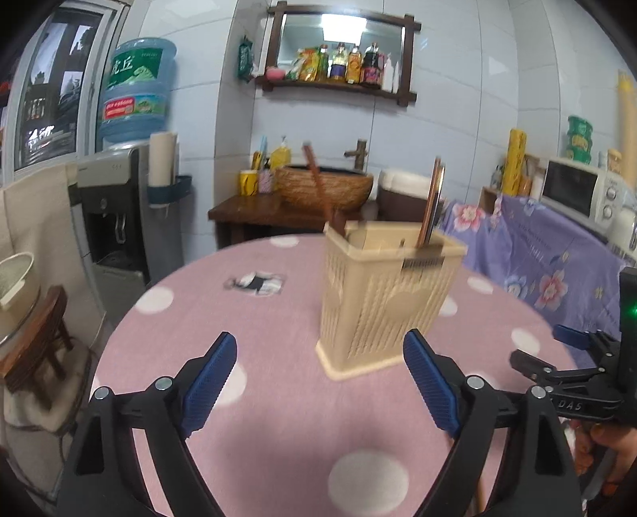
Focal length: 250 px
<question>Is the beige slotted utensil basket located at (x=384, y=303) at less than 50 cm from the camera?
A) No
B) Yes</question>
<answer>B) Yes</answer>
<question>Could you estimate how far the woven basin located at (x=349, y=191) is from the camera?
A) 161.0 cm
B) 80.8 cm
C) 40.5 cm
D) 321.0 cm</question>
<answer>B) 80.8 cm</answer>
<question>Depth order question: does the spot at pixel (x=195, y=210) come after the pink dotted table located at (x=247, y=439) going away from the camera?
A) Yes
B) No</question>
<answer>A) Yes</answer>
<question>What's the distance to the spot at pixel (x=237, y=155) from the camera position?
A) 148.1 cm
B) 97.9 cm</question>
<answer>B) 97.9 cm</answer>
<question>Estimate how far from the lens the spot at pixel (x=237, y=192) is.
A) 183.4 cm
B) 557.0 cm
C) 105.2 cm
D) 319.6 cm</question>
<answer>C) 105.2 cm</answer>
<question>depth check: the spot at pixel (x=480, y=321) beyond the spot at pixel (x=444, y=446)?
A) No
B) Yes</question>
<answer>B) Yes</answer>
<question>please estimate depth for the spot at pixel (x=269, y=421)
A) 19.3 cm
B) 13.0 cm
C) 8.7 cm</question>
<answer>A) 19.3 cm</answer>
